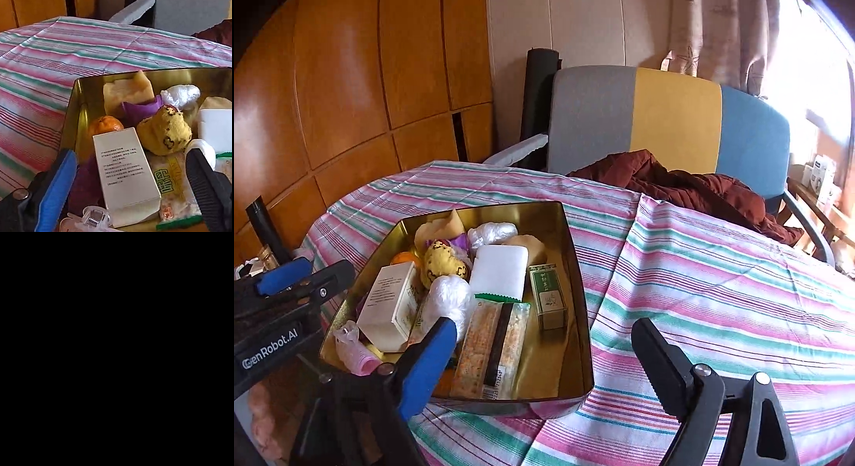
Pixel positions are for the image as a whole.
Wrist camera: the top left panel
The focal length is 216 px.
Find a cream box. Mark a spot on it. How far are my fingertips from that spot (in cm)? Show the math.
Where the fingertips would meet: at (130, 150), depth ≈ 13.1 cm
Cream box: at (126, 169), depth ≈ 20.3 cm
Ahead = object depth - fingertip depth = 20.3 - 13.1 = 7.2 cm
Right of the fingertips ≈ -0.3 cm
Down from the fingertips ≈ 3.9 cm
Distance = √(ahead² + right² + down²) = √(7.2² + (-0.3)² + 3.9²) = 8.2 cm
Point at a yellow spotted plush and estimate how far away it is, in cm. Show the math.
Location: (163, 131)
Edge pixels: (154, 113), (174, 153)
Span in pixels = √((174 - 154)² + (153 - 113)²) = 45 px
Physical span ≈ 5.1 cm
Distance = focal length × physical span / span in pixels = 216 × 5.1 / 45 = 24.5 cm
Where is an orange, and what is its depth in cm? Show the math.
Location: (105, 124)
Edge pixels: (89, 128), (119, 121)
Span in pixels = √((119 - 89)² + (128 - 121)²) = 31 px
Physical span ≈ 4.0 cm
Distance = focal length × physical span / span in pixels = 216 × 4.0 / 31 = 27.9 cm
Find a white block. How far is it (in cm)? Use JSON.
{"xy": [219, 129], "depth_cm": 24.4}
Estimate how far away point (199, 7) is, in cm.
96.6
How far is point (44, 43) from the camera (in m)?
0.59
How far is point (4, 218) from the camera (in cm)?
5.9
